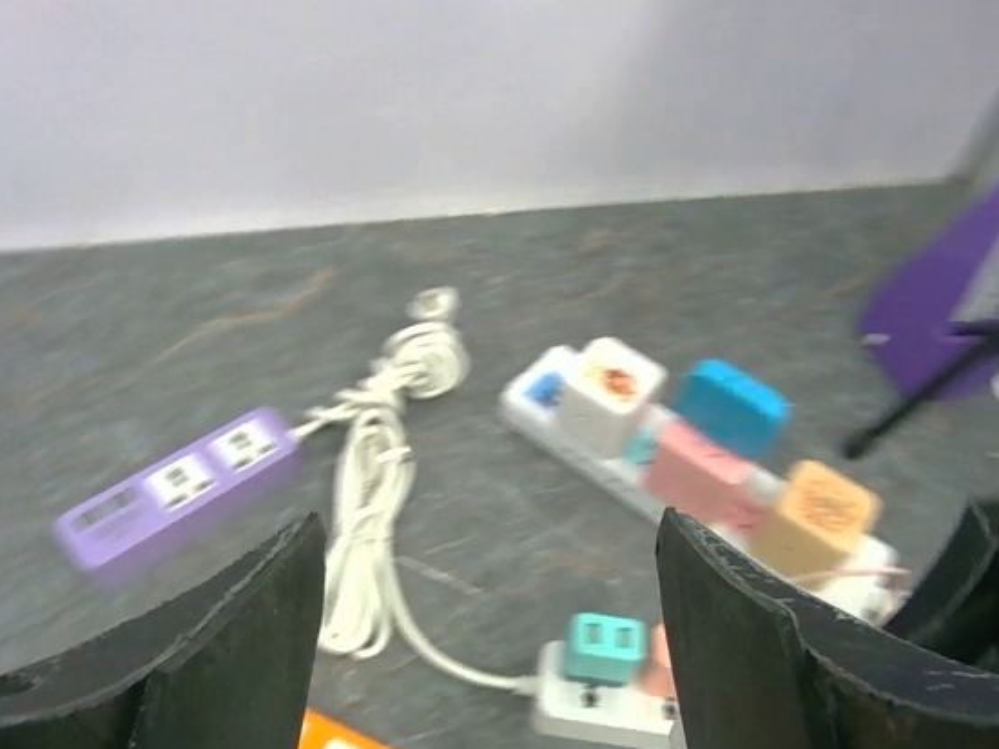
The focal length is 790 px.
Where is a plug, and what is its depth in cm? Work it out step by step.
Position in the image: (167, 506)
Endpoints: (71, 561), (291, 439)
Size in the image = sqrt((291 - 71)^2 + (561 - 439)^2) = 252 px
True size ≈ 15.7 cm
Depth = focal length * true size / size in the image = 790 * 15.7 / 252 = 49.2 cm
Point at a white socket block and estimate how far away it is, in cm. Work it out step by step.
Position in the image: (611, 385)
Endpoints: (575, 441), (632, 350)
Size in the image = sqrt((632 - 575)^2 + (441 - 350)^2) = 107 px
True size ≈ 7.7 cm
Depth = focal length * true size / size in the image = 790 * 7.7 / 107 = 56.9 cm
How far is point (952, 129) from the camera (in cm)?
91.5
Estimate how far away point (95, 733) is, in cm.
6.2
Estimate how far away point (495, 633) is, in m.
0.52
